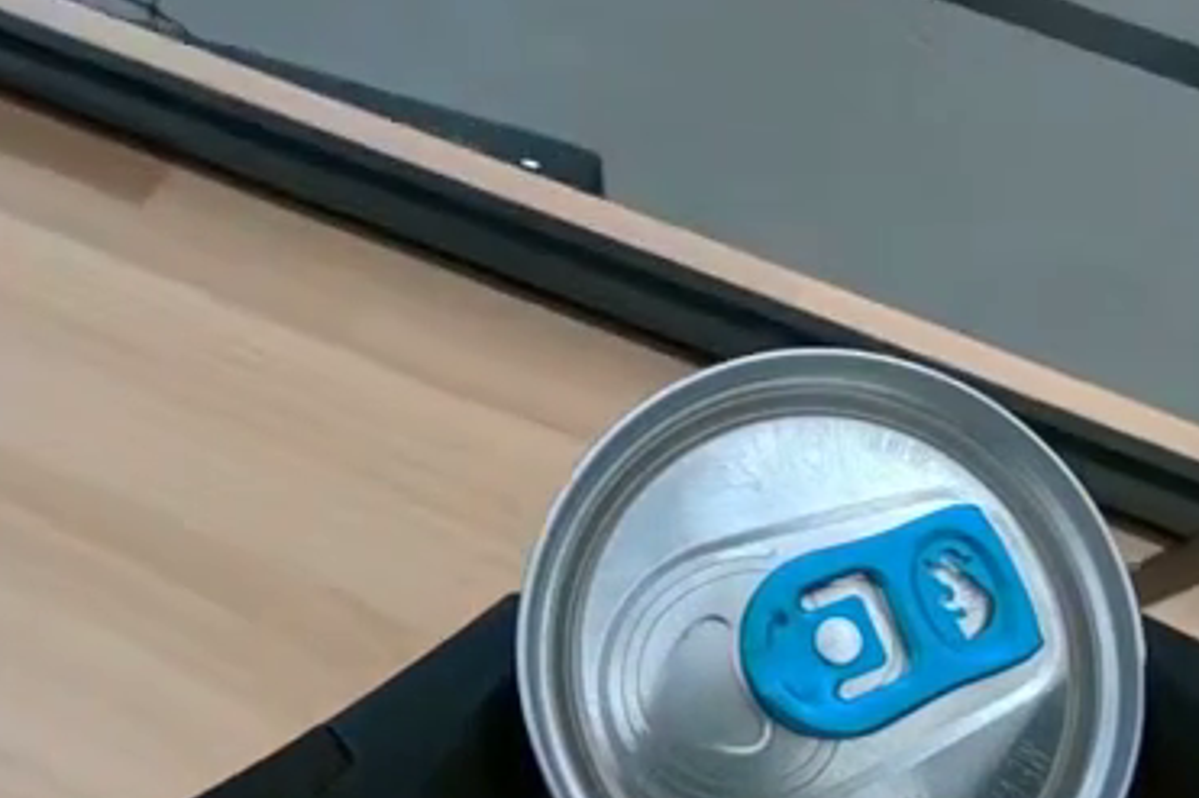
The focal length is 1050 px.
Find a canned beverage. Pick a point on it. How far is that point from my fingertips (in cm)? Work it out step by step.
Where the fingertips would meet: pixel (824, 630), depth ≈ 10.9 cm
Canned beverage: pixel (832, 638), depth ≈ 8.8 cm
Ahead = object depth - fingertip depth = 8.8 - 10.9 = -2.1 cm
Right of the fingertips ≈ -0.1 cm
Down from the fingertips ≈ -0.3 cm
Distance = √(ahead² + right² + down²) = √((-2.1)² + (-0.1)² + (-0.3)²) = 2.1 cm
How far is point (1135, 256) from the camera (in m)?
1.35
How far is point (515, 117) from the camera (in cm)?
135.7
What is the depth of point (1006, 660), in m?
0.09
